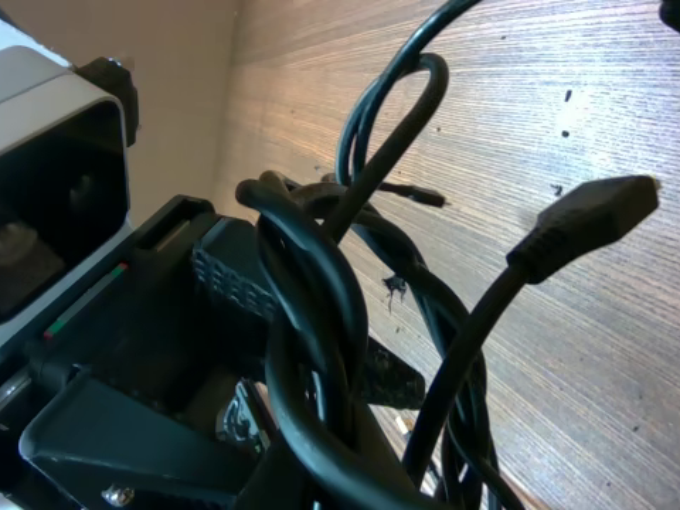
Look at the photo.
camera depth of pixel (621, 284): 0.231 m
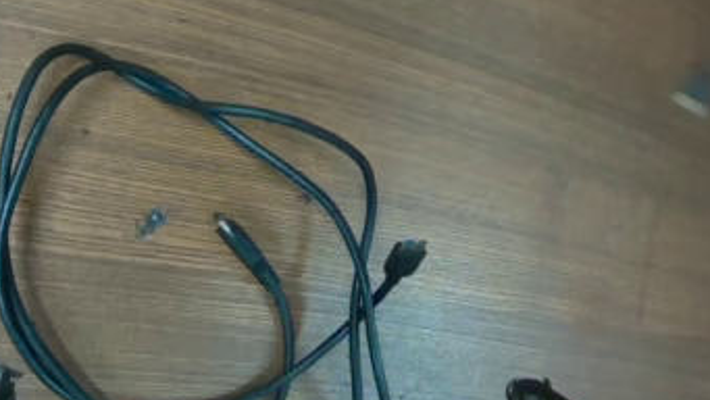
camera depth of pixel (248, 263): 0.363 m
